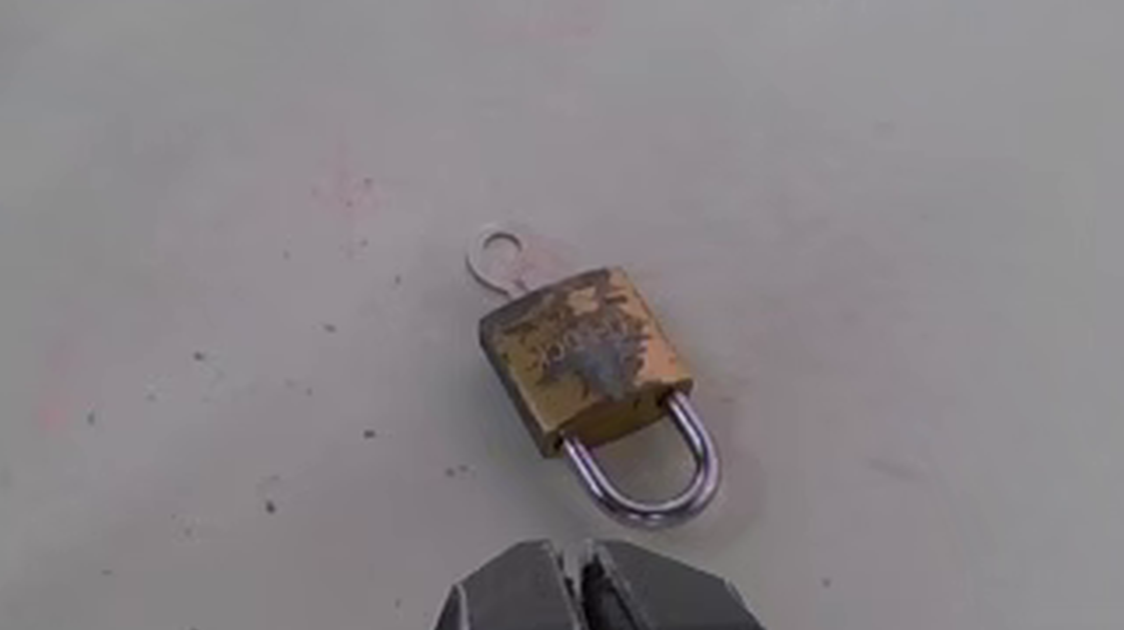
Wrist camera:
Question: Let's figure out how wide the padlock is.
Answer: 2.3 cm

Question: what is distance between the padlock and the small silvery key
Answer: It comes to 3.4 cm.

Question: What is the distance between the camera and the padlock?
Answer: 19.8 cm, roughly.

